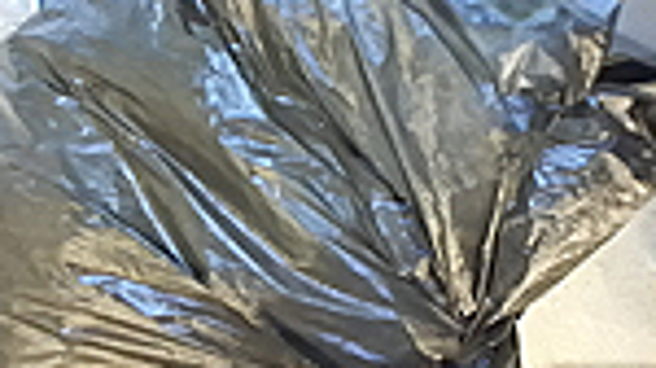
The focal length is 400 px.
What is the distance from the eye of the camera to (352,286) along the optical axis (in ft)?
0.409

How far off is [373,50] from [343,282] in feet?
0.245

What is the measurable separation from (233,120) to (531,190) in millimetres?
105

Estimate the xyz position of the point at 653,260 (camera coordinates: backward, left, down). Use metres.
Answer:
(-1.057, -0.882, 0.208)

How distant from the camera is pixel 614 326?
39.96 inches

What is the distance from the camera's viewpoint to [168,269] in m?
0.128

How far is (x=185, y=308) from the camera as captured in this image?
0.419 ft

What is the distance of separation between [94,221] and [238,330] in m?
0.063

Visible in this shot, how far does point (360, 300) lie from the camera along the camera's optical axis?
0.417 ft

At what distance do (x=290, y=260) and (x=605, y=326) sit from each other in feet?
3.914

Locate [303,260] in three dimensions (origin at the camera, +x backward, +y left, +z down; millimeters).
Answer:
(-126, 8, 24)

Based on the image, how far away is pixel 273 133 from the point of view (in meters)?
0.142

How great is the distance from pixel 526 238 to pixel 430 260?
33mm

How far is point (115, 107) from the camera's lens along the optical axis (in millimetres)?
139

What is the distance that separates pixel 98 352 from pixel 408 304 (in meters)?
0.103

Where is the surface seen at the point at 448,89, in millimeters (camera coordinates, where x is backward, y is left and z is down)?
(-129, -39, -31)

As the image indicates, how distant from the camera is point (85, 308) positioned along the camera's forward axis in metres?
0.134

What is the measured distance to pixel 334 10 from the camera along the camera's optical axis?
0.426ft
